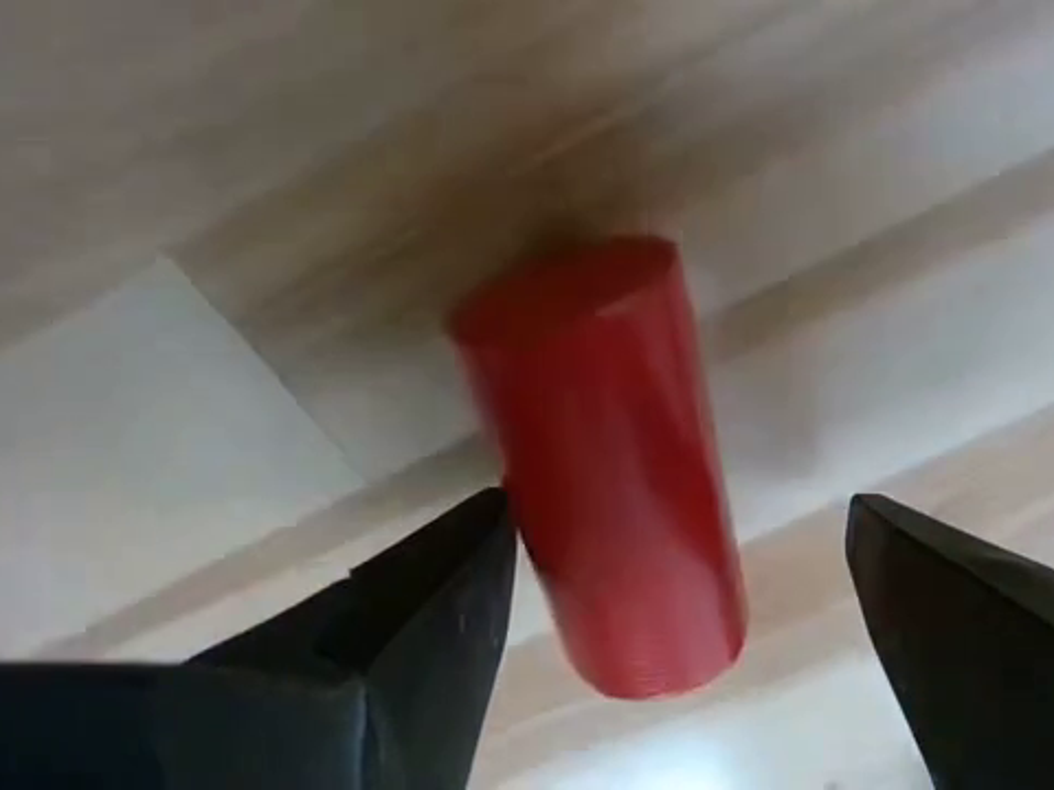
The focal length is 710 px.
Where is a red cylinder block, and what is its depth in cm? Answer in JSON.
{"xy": [576, 330], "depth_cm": 8.1}
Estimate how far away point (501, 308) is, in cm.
9.0
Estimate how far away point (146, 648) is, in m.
0.122
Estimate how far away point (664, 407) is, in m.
0.088
